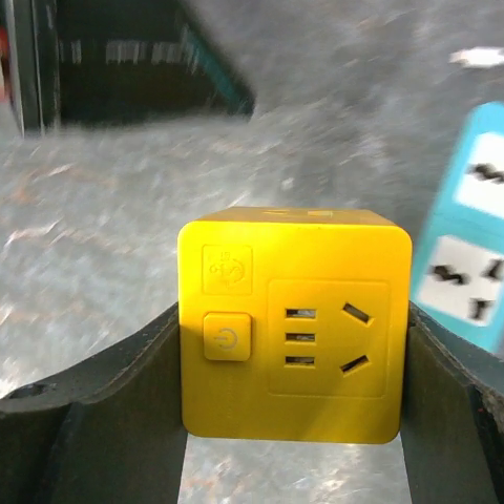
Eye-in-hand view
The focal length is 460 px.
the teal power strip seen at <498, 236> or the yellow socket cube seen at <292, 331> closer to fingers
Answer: That's the yellow socket cube.
